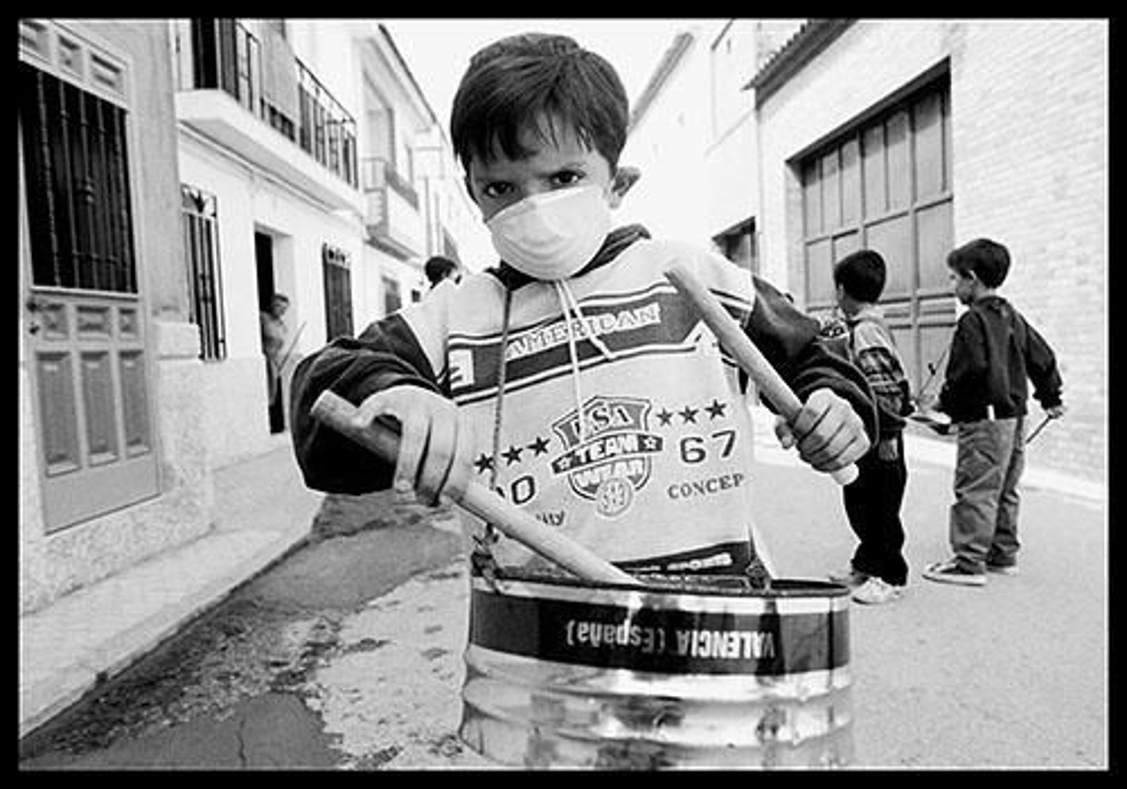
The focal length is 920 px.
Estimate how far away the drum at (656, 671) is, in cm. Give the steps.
Endpoints: (464, 671), (851, 676)
Actual span ≈ 29.9 cm
Span in the image = √((851 - 464)² + (676 - 671)²) = 387 px
Depth = focal length · actual span / span in the image = 920 · 29.9 / 387 = 71.1 cm
